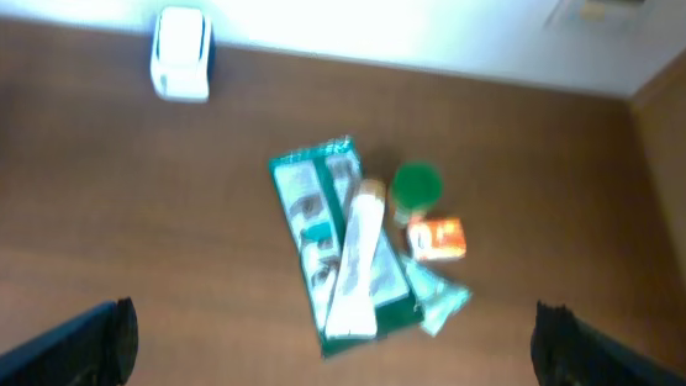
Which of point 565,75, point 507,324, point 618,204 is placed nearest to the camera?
point 507,324

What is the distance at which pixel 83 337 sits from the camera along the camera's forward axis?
77mm

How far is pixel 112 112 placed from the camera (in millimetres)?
640

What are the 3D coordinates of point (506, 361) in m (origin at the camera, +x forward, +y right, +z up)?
(0.542, 0.215, -0.222)

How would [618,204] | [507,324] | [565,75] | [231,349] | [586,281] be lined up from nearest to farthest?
[231,349]
[507,324]
[586,281]
[618,204]
[565,75]

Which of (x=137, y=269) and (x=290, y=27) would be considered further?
(x=290, y=27)

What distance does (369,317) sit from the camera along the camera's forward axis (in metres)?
0.495

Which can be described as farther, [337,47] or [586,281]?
[337,47]

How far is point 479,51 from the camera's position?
27.77 inches

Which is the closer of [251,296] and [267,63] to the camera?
[251,296]

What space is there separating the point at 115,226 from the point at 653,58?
0.904 meters

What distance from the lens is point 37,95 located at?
0.639m

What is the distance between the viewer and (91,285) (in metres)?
0.521

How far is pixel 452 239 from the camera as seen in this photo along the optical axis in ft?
1.912

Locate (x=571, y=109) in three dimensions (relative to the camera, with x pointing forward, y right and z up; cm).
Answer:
(75.3, 42.3, 15.6)

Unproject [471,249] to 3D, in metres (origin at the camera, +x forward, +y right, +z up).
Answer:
(0.608, 0.191, -0.084)

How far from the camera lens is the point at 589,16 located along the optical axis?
0.616m

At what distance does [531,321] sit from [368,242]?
258mm

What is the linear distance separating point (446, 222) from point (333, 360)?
249 millimetres

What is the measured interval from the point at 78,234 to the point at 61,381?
57.6cm

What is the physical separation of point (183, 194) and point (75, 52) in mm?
363

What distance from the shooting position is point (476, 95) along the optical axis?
29.21 inches

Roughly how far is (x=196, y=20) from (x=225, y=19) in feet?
0.212
